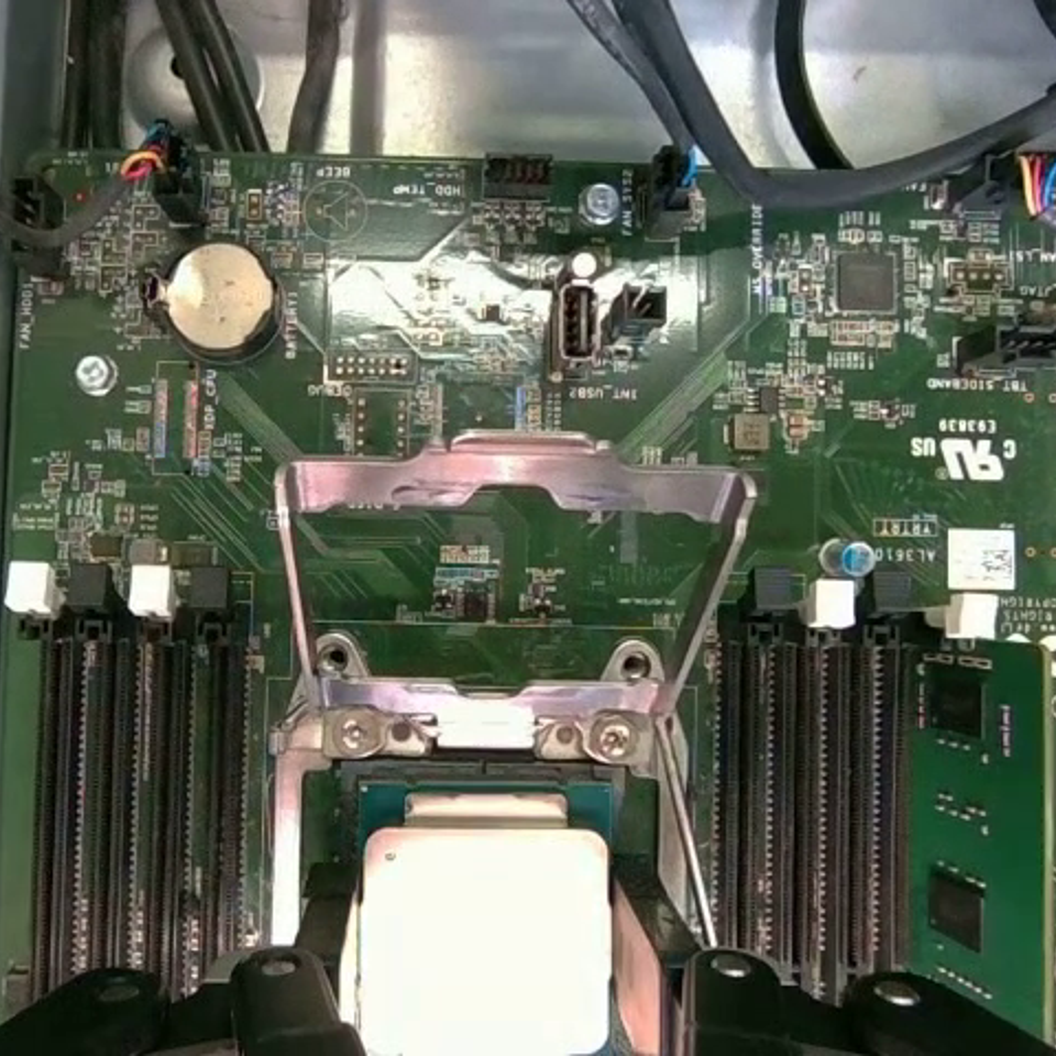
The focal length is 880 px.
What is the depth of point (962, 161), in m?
0.160
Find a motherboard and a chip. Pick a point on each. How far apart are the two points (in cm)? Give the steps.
Motherboard: pixel (909, 694), depth: about 15.6 cm
Chip: pixel (865, 273), depth: about 16.6 cm
Offset across the image: about 7.9 cm
Depth offset = 16.6 - 15.6 = 1.0 cm
Total distance = sqrt(offset across the image^2 + depth offset^2) = sqrt(7.9^2 + 1.0^2) = 8.0 cm
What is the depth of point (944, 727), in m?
0.148
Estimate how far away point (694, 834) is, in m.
0.159
